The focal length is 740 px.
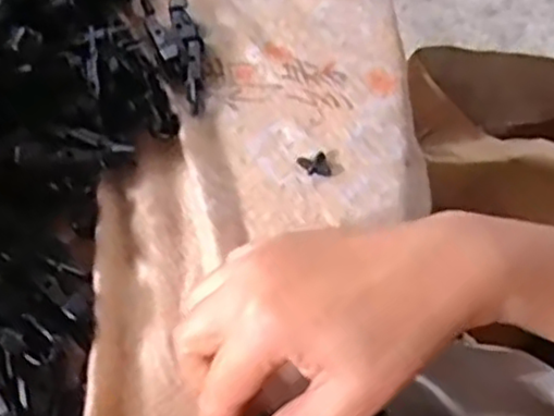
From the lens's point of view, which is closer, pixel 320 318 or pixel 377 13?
pixel 320 318

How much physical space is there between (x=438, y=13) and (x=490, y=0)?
0.096 meters

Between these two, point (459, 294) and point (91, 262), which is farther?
point (91, 262)

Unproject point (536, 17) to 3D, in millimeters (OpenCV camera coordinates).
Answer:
(448, -329, 1280)

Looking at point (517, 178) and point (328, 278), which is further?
point (517, 178)

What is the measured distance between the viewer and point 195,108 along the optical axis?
39.9 centimetres

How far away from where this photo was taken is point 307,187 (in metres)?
0.372

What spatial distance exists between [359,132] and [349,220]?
5.5 centimetres

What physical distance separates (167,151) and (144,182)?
0.022 m

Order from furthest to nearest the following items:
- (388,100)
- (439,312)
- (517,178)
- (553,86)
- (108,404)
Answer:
(553,86)
(517,178)
(388,100)
(108,404)
(439,312)

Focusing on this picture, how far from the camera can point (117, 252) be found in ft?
1.176

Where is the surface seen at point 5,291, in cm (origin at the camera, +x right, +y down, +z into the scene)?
(-11.9, 3.7, 32.5)

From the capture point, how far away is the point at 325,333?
264 millimetres

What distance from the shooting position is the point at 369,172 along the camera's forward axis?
0.373 m

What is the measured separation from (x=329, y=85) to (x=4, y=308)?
0.199 m

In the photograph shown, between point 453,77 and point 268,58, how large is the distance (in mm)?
224

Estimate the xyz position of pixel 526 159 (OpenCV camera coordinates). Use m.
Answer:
(0.184, -0.036, 0.545)

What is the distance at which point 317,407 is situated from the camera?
27.2cm

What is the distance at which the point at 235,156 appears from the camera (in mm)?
384

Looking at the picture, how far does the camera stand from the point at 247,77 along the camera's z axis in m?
0.406

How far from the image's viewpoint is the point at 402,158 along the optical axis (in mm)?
379

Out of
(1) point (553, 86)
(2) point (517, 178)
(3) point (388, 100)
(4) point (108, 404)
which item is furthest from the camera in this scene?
(1) point (553, 86)

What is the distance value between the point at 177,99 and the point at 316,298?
170 mm
